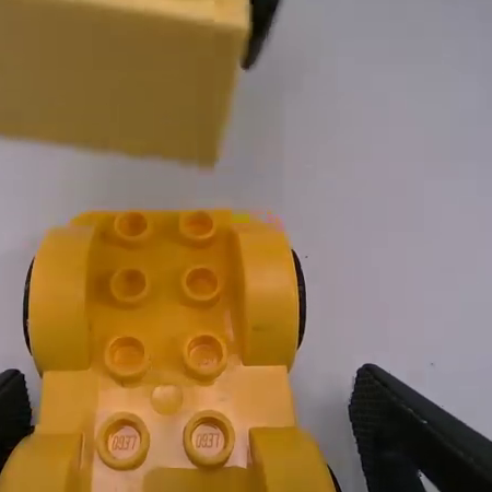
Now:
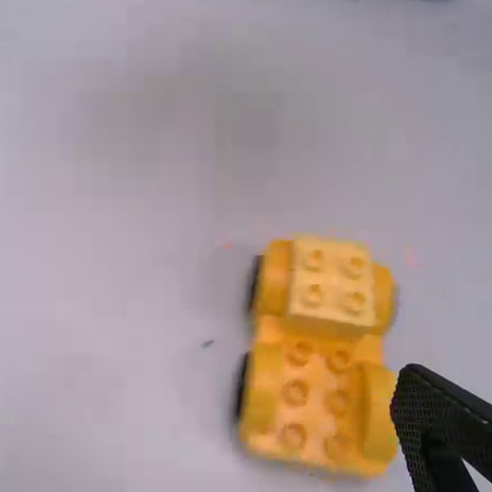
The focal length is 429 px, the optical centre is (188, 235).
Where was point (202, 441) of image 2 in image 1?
out of view
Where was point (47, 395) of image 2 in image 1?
out of view
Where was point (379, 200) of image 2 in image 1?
[325, 138]
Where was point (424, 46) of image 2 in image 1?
out of view
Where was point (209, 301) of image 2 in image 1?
hidden
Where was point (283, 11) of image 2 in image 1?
out of view
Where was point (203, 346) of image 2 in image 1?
hidden
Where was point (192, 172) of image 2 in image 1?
hidden
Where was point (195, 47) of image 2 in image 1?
out of view
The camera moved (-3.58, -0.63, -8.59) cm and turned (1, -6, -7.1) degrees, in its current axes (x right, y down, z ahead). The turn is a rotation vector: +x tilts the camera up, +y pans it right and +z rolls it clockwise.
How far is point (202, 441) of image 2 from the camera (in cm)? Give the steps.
Match in image 1: out of view, so can't triangulate
Depth by eye ≈ 16.7 cm
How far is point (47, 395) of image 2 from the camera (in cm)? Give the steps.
Match in image 1: out of view, so can't triangulate
Depth by eye ≈ 17.6 cm
